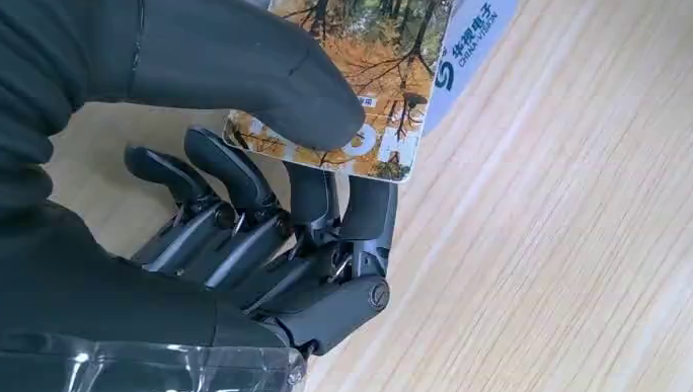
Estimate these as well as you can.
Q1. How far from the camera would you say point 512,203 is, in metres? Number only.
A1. 0.180

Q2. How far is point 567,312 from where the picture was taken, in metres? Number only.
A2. 0.187

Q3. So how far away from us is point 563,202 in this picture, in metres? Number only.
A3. 0.185

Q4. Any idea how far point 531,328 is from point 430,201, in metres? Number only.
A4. 0.072

